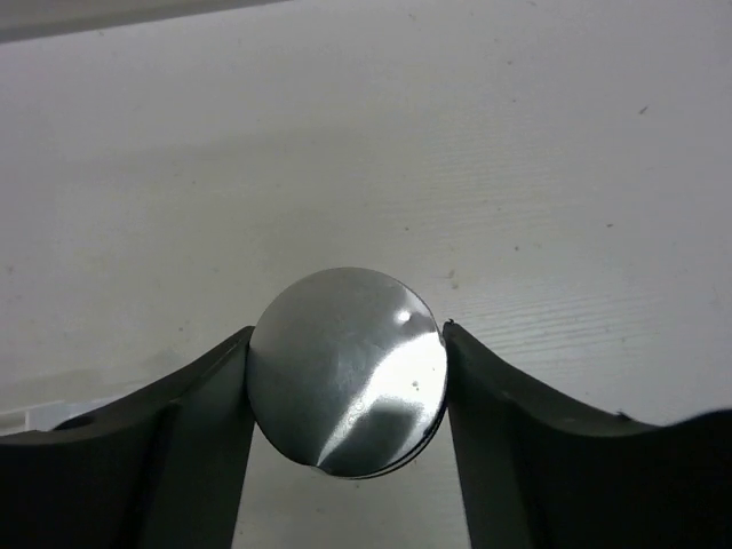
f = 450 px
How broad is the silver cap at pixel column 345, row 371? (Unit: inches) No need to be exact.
2 in
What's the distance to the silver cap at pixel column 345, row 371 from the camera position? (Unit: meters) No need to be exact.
0.12 m
